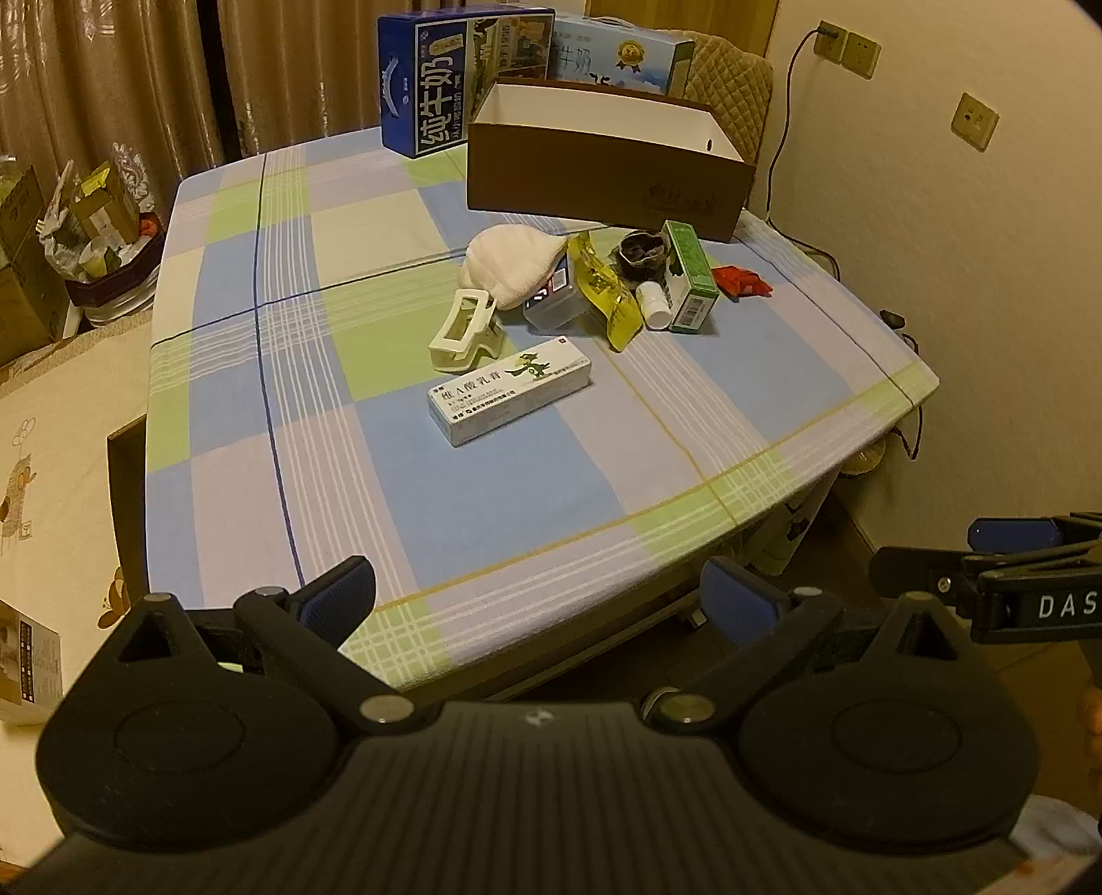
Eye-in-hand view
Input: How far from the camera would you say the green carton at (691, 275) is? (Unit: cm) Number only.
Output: 44.1
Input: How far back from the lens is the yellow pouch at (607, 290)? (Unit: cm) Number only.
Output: 44.5
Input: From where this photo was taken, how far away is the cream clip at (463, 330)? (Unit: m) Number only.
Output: 0.434
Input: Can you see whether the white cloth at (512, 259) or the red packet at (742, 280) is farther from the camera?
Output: red packet
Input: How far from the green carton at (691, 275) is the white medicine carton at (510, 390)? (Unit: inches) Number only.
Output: 8.1
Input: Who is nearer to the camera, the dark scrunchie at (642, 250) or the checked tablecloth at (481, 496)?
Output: checked tablecloth
